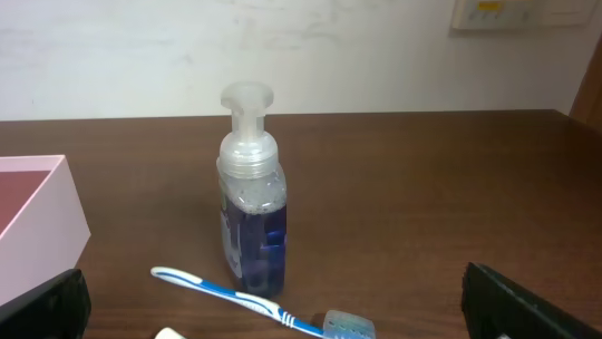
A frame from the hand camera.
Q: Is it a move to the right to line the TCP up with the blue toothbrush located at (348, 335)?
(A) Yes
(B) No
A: A
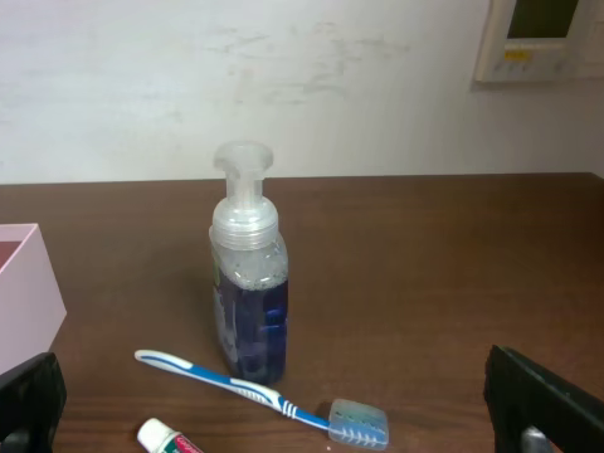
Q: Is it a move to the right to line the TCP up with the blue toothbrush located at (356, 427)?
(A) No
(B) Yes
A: B
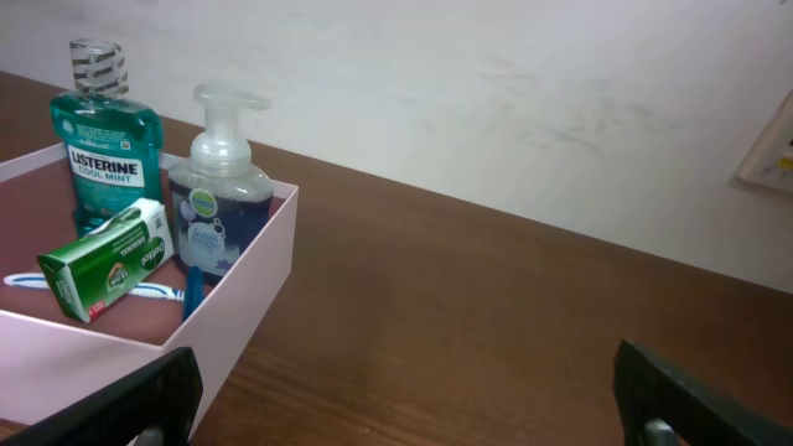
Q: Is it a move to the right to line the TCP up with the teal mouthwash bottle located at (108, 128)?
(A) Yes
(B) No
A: B
